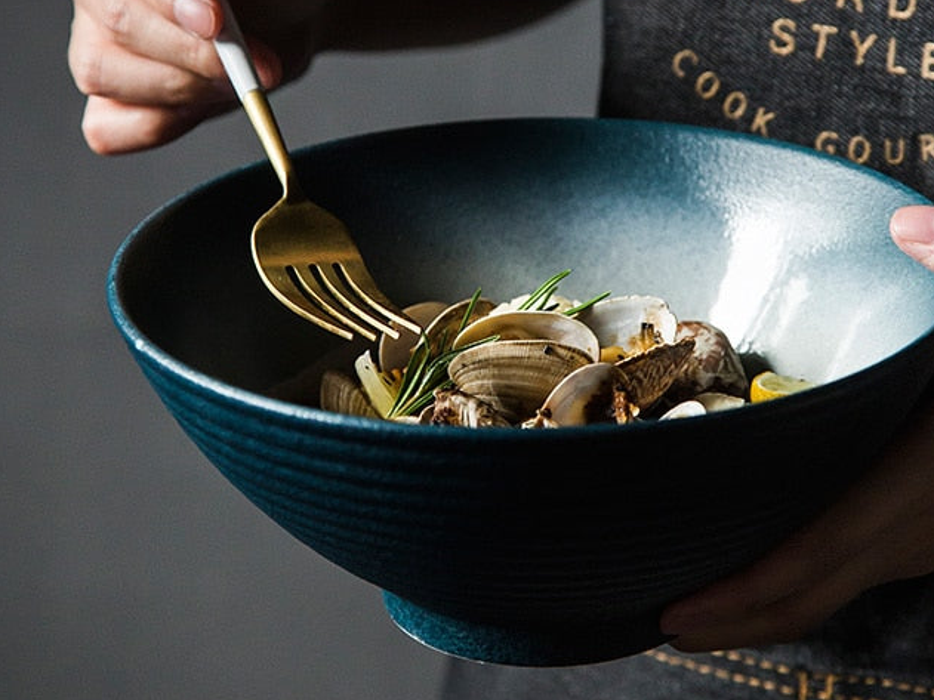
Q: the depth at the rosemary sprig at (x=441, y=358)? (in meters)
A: about 0.569 m
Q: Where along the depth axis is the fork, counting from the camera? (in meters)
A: about 0.609 m
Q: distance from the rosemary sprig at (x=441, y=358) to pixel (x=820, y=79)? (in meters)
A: about 0.166 m
